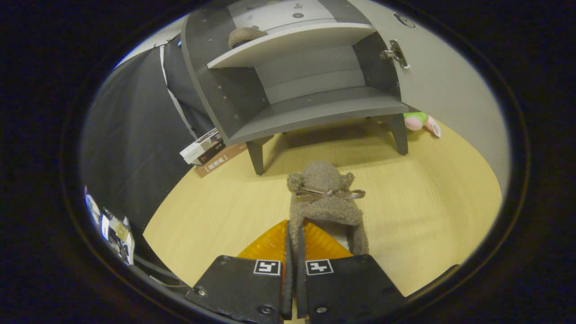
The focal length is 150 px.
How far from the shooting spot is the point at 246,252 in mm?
80

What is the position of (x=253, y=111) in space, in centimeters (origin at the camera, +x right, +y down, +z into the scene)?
(-11.0, -16.8, 37.3)

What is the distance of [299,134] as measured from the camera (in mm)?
477

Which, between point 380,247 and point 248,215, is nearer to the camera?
point 380,247

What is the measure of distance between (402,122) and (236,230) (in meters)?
0.379

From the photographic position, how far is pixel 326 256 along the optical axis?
7.8cm

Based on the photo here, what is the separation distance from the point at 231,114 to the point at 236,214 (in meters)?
0.243

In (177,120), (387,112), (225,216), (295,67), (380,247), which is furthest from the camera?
(177,120)

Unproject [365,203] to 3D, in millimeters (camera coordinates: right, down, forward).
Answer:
(110, 69, 191)

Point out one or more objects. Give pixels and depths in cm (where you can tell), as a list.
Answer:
- light wooden floor (427, 211)
- grey shoe cabinet (314, 110): 25.1 cm
- metal hinge (395, 54)
- fuzzy brown shoe (325, 198)

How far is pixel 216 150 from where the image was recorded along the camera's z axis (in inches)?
19.64

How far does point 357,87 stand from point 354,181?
37.6cm

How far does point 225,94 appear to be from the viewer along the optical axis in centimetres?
26.4

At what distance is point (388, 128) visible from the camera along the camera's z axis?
337mm

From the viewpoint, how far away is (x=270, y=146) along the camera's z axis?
467mm

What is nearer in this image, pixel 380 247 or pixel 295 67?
pixel 380 247

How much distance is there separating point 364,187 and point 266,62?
504 millimetres

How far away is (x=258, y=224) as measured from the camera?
22.2cm
